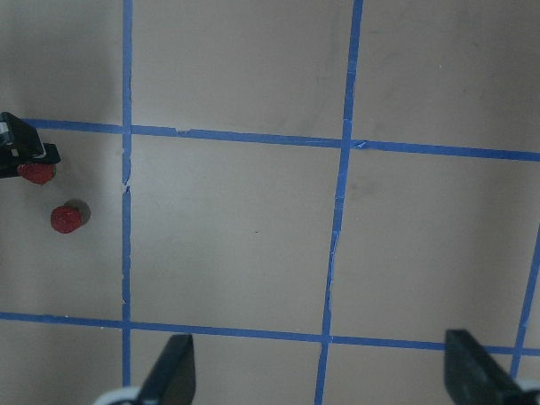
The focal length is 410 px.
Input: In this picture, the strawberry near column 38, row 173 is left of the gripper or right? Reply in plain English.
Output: For alignment with the strawberry near column 38, row 173, the direction of travel is left.
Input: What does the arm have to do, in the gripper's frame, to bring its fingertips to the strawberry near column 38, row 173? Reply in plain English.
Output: Using the gripper's own axes, the move from the fingertips to the strawberry near column 38, row 173 is 27.3 cm to the left, 5.0 cm up and 27.3 cm forward.
